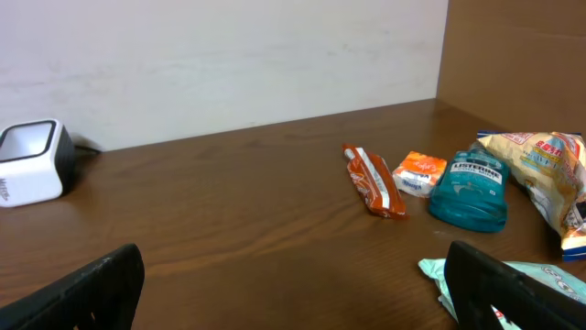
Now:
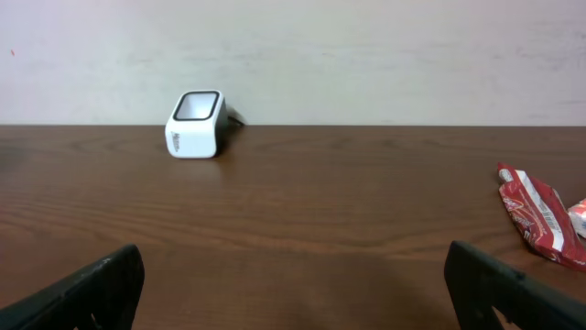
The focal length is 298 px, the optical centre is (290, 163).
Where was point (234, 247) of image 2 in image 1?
hidden
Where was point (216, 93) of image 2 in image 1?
[52, 123]
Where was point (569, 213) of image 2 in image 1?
[393, 175]
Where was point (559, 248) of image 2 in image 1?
[387, 206]
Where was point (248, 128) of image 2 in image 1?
[105, 155]
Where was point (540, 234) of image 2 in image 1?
[373, 198]
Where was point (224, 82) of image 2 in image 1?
[63, 107]
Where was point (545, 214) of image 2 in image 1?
[377, 181]
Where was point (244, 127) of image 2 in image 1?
[101, 155]
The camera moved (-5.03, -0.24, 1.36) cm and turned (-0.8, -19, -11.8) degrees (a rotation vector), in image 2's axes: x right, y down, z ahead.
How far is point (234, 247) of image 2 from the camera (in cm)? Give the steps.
In image 1: hidden, so can't triangulate
Estimated depth ≈ 33.7 cm
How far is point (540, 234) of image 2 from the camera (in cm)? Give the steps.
In image 1: (373, 198)
Lens distortion: small
Without the rotation = (373, 198) rotated by (0.8, 19, 11.8) degrees = (483, 229)
Shift in x = 483 − 540 = -57 px
Pixels from centre = 483 − 290 = 193 px
Depth = (focal length × move right − pixels from centre × move ahead) ÷ shift = (298 × (-5.03) − 193 × 1.36) ÷ (-57) = (-1498.94 − 262.48) ÷ (-57) = -1761.42 ÷ (-57) = 30.9 cm
